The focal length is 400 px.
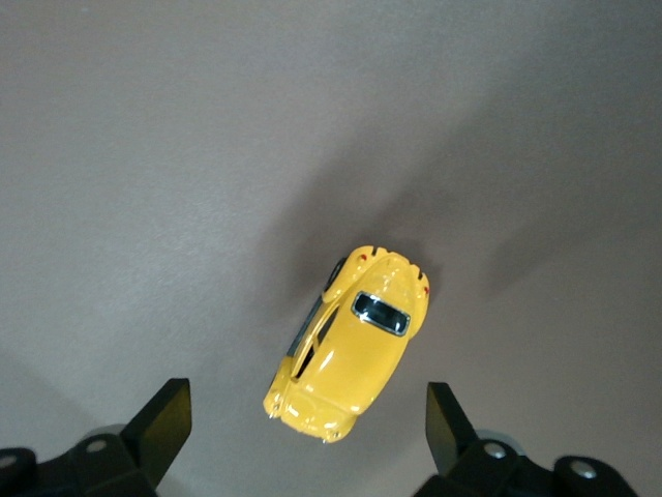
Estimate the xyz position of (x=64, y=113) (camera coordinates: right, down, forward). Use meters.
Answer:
(-0.123, -0.064, 0.182)

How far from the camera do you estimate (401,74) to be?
0.171m

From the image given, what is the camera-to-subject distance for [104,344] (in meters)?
0.218

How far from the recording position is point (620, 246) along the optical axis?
0.619 feet

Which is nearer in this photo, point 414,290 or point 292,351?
point 414,290

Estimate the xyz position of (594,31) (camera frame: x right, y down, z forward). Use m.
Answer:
(0.106, -0.090, 0.162)

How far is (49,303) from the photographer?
0.212 m

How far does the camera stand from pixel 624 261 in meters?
0.191

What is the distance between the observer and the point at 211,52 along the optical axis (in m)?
0.171

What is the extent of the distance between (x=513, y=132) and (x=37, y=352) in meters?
0.271

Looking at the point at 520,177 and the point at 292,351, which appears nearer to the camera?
the point at 520,177

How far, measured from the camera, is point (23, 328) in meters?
0.217

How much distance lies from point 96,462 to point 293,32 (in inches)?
6.51

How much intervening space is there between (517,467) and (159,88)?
0.634 ft

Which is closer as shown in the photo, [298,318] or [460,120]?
[460,120]

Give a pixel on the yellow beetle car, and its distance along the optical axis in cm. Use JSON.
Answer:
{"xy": [351, 348], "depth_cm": 17.6}

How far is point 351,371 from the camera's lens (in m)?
0.179

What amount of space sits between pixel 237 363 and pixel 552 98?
0.654 ft
